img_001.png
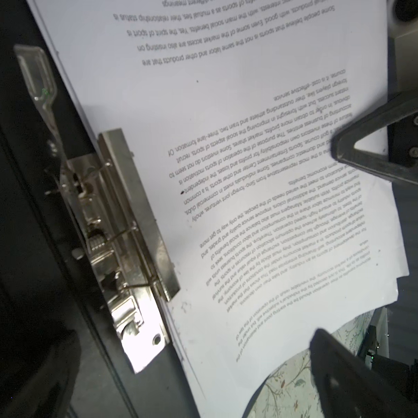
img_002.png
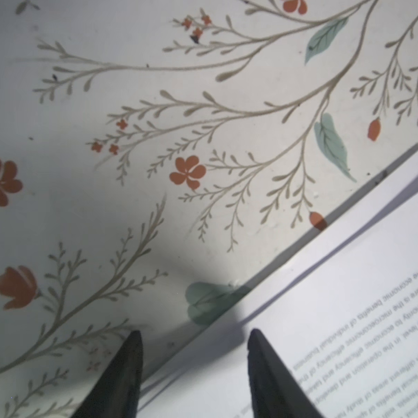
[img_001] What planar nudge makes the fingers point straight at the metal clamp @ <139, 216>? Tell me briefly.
Correction is 21 mm left and 42 mm up.
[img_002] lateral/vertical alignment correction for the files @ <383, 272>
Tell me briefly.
Correction is 93 mm right and 11 mm up.
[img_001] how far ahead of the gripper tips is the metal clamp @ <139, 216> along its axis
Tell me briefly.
That'd be 23 mm.
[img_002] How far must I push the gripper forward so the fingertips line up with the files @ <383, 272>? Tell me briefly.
That'd be 26 mm.
